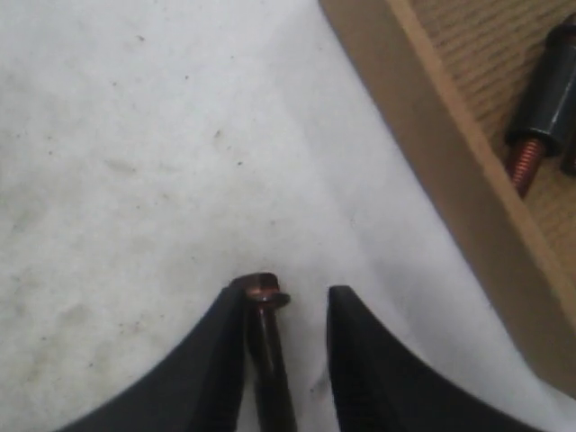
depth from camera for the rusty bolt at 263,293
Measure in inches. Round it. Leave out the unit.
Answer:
5
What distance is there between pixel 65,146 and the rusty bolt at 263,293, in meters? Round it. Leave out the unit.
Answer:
0.07
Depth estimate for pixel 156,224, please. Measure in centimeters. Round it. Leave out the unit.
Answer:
13
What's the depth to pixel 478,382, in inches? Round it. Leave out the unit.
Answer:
6
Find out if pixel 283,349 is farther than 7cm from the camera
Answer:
yep
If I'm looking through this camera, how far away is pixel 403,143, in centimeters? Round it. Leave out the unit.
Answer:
14
